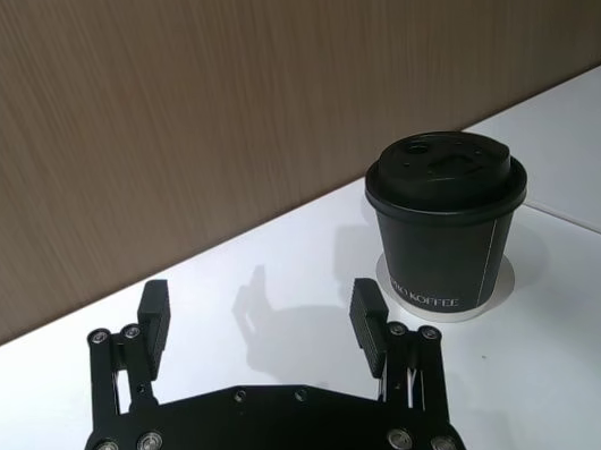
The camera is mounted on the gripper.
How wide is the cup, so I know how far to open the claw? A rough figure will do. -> Maybe 8 cm.
